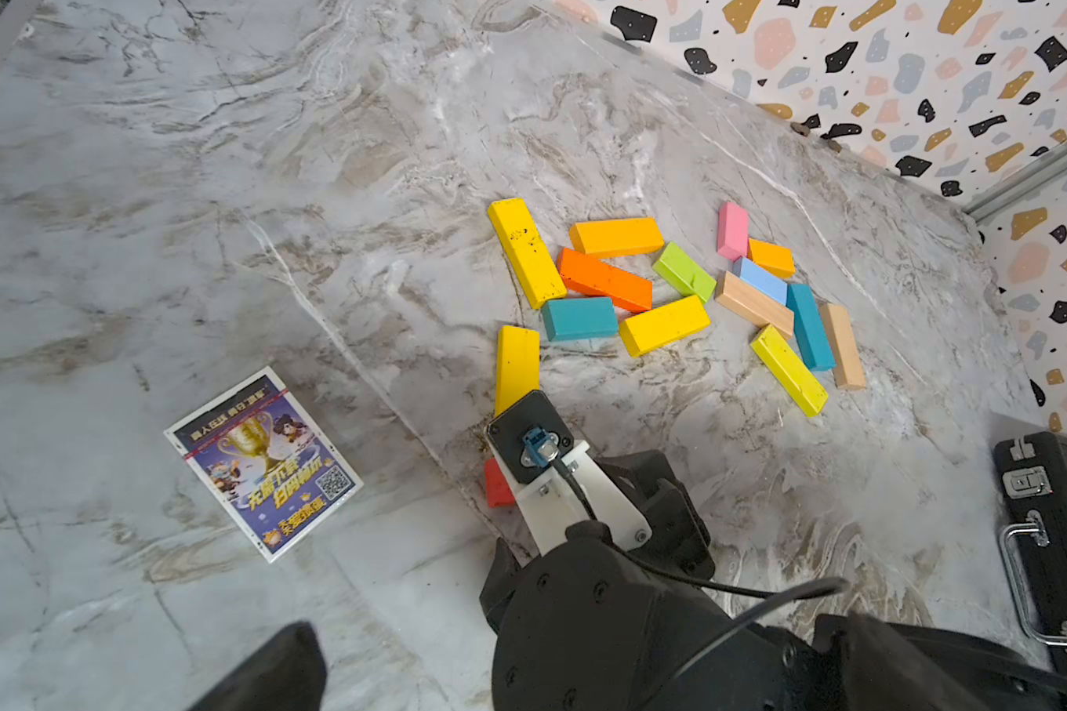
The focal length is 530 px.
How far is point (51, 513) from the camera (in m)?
0.265
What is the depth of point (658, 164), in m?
0.560
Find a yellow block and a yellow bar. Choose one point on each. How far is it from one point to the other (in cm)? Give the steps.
Yellow block: pixel (513, 224), depth ~ 43.3 cm
Yellow bar: pixel (680, 319), depth ~ 47.4 cm
Difference in the image plane ~ 16.1 cm
Depth difference = 47.4 - 43.3 = 4.1 cm
Total distance = sqrt(difference in the image plane**2 + depth difference**2) = sqrt(16.1**2 + 4.1**2) = 16.6 cm
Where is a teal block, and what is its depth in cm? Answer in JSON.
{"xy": [576, 319], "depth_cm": 42.6}
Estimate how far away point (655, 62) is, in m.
0.643
